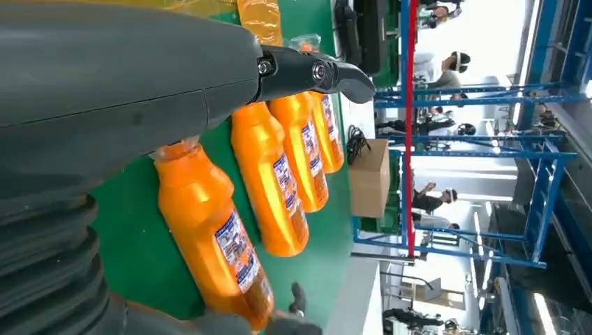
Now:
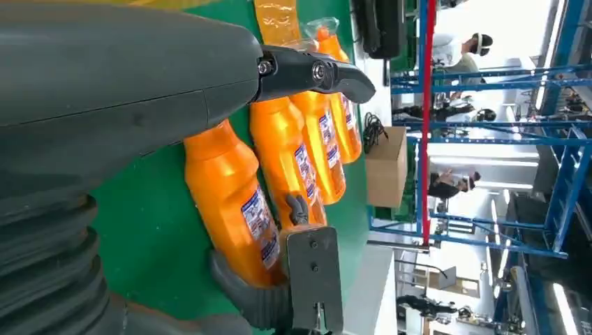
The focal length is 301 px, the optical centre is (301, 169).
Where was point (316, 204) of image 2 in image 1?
[296, 214]
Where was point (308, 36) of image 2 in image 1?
hidden
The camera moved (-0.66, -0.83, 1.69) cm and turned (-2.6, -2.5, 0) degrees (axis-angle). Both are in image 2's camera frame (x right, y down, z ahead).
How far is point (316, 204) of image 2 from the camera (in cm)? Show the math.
Match in image 1: (296, 214)
Lens distortion: small
Corrected for the turn = (296, 214) rotated by (2.6, 2.5, 0) degrees = (309, 200)
Disparity in x = 309 − 316 = -7 px, too small to triangulate
Depth by eye ≈ 45.6 cm
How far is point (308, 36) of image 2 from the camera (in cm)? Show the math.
Match in image 1: hidden, so can't triangulate
Depth by eye ≈ 55.3 cm
